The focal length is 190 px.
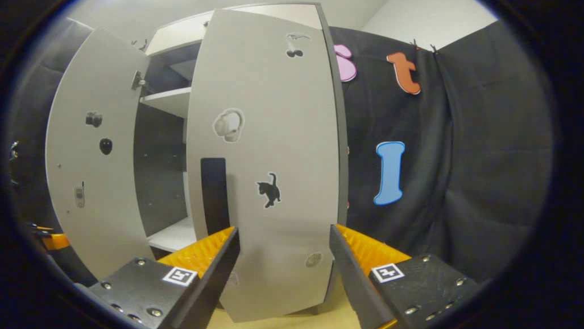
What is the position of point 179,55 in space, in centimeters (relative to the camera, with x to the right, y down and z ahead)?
(-32.3, -35.2, 36.0)

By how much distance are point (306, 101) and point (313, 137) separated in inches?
2.82

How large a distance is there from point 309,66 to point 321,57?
46mm

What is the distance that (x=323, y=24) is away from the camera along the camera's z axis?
0.31 meters

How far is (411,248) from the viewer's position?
0.80m

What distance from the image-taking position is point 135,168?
362 millimetres

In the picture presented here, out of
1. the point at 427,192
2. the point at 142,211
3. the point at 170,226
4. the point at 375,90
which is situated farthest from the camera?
the point at 427,192

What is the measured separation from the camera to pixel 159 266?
0.07 metres

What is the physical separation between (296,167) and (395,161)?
620mm

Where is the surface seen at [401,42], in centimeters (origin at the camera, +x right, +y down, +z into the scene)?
(61.3, -72.8, 63.7)

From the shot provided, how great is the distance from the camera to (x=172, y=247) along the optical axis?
37.1 cm

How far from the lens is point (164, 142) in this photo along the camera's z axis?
49.9 cm

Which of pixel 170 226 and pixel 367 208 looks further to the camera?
pixel 367 208

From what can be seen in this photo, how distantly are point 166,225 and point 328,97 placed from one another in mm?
658

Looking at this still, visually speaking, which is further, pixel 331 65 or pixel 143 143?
pixel 143 143

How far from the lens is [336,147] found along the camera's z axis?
1.063ft

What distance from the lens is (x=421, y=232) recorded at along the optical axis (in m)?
0.78

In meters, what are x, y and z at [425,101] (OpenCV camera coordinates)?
(0.673, -0.341, 0.677)

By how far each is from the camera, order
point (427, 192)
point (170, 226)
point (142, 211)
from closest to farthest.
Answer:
point (142, 211) < point (170, 226) < point (427, 192)

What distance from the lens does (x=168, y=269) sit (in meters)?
0.07

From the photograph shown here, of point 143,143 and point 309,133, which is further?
point 143,143

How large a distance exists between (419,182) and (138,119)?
113.9 cm

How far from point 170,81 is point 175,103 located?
138 millimetres
